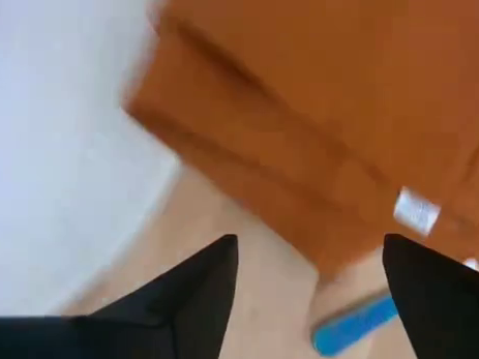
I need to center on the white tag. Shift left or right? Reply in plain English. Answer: Right, judging by the image.
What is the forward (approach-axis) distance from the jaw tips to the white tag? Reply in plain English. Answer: 7.1 centimeters from the fingertips.
